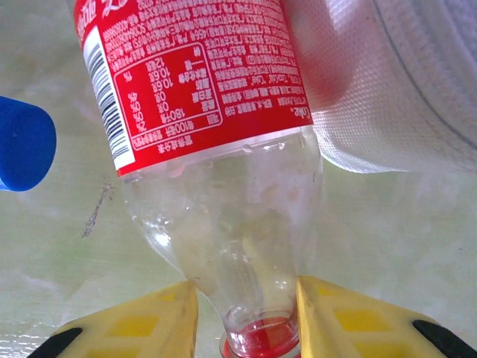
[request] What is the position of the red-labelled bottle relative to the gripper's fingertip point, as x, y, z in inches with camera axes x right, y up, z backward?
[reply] -0.4, 2.2, 1.0
